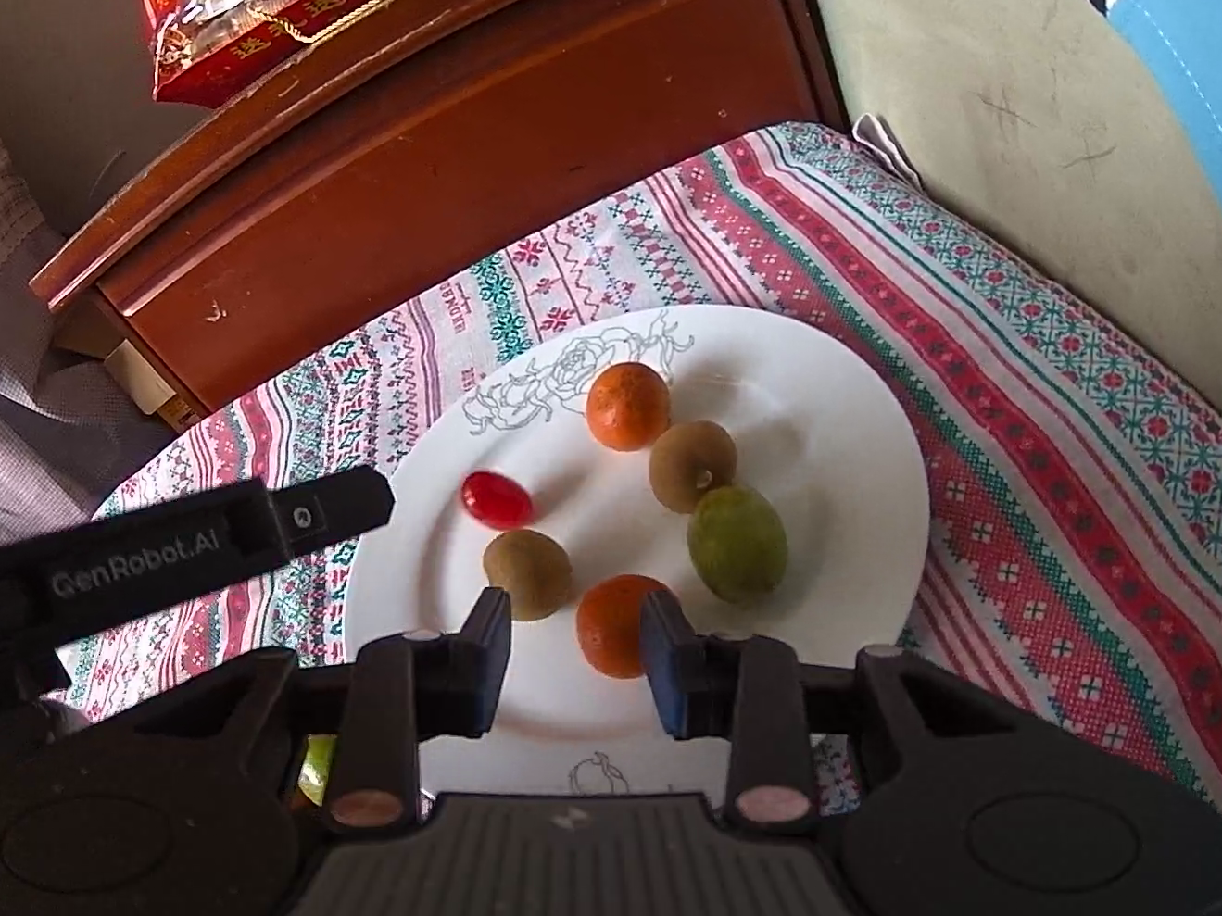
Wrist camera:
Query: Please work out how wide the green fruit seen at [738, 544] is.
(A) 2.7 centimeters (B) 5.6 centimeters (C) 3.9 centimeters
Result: (A) 2.7 centimeters
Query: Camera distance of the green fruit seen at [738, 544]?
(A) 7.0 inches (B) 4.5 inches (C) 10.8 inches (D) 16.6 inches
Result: (A) 7.0 inches
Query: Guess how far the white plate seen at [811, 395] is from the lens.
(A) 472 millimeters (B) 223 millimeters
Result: (B) 223 millimeters
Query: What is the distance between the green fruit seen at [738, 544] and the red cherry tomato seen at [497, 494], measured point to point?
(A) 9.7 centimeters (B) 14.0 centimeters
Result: (A) 9.7 centimeters
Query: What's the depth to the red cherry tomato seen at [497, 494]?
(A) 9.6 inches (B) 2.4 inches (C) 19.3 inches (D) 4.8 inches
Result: (A) 9.6 inches
